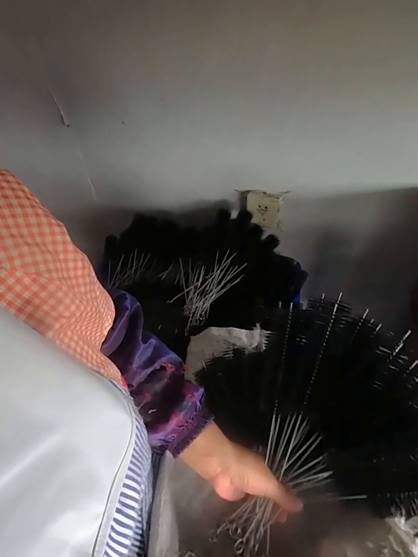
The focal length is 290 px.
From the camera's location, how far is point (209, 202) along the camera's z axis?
2.834ft

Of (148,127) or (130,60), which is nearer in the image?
(130,60)

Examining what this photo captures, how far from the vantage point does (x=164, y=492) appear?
385 mm

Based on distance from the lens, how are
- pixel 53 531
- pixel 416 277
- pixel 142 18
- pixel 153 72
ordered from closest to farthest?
pixel 53 531
pixel 142 18
pixel 153 72
pixel 416 277

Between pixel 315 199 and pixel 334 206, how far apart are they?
5.0 cm

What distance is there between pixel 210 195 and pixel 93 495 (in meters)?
0.787

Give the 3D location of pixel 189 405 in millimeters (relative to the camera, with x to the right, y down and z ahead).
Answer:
(-23, 148, 339)

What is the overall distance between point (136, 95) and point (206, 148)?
8.26 inches

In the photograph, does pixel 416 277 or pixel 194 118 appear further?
pixel 416 277

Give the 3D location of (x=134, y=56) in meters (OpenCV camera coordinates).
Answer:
(-0.161, -0.481, 0.631)

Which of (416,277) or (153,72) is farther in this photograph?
(416,277)

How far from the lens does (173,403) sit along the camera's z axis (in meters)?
0.334

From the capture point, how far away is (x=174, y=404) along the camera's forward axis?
332mm

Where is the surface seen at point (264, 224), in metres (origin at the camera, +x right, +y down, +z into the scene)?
(0.156, -0.151, 0.817)

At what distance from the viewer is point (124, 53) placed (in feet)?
2.112

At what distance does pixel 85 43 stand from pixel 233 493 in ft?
3.080

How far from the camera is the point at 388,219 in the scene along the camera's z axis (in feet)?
2.294

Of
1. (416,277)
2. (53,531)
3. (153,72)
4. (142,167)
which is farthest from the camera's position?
(142,167)

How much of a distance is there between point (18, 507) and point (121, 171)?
3.004 feet

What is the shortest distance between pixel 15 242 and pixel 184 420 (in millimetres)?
260

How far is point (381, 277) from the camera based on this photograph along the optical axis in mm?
801

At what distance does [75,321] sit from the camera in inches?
8.06

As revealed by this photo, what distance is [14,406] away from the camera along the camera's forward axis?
5.44 inches
